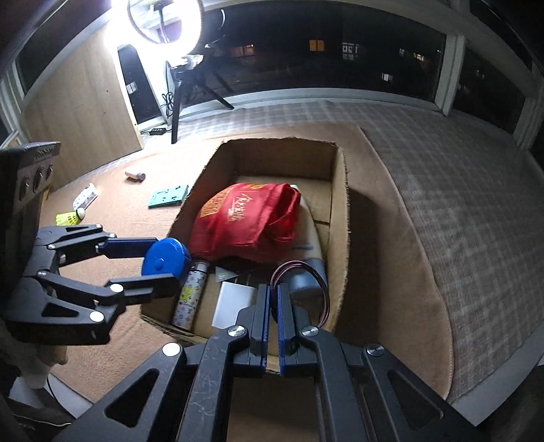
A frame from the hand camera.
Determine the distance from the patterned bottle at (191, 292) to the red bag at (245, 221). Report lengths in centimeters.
9.4 cm
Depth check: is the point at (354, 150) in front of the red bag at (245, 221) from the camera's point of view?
No
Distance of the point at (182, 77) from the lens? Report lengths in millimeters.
348 mm
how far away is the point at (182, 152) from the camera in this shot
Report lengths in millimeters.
390 mm
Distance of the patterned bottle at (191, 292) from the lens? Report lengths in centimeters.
20.3 cm
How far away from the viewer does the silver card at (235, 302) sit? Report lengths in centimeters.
18.3 cm
